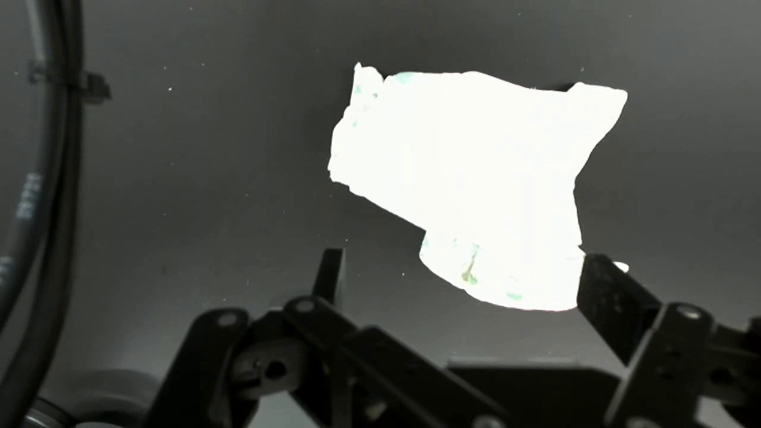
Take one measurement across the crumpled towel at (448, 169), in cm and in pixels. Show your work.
Physical size ≈ 17.4 cm
Endpoints: (332, 141), (574, 201)
Apparent size = √((574 - 332)² + (201 - 141)²) = 249 px
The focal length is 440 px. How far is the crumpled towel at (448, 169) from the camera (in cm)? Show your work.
Depth = focal length · physical size / apparent size = 440 · 17.4 / 249 = 30.7 cm
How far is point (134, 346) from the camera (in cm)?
39.2
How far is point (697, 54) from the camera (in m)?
0.280
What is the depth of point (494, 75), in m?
0.282
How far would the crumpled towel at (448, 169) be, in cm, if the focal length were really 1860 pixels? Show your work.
Depth = focal length · physical size / apparent size = 1860 · 17.4 / 249 = 130.0 cm
